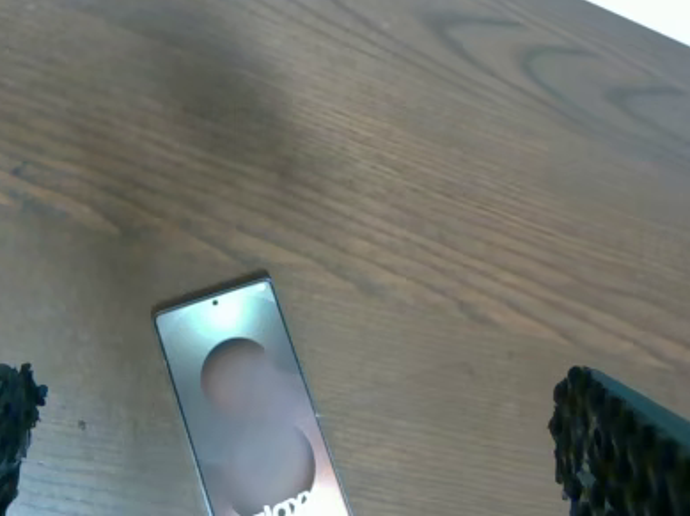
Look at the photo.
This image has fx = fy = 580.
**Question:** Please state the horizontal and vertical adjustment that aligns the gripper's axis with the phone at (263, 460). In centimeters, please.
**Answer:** 1.9 centimeters left, 21.5 centimeters down

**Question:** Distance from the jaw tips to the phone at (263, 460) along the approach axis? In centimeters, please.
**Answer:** approx. 16.4 centimeters

